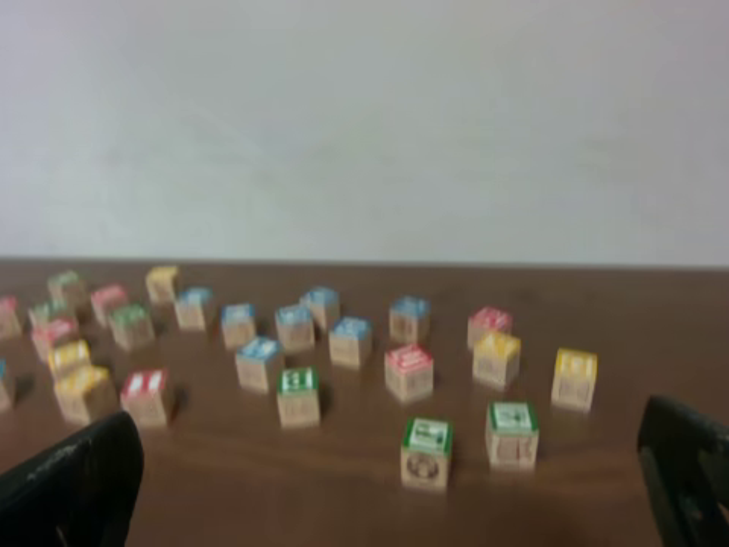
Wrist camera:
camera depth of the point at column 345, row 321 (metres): 0.454
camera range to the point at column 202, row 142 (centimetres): 61.6
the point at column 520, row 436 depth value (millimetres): 321
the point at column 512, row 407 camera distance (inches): 13.4
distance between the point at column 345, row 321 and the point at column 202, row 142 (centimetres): 32.1
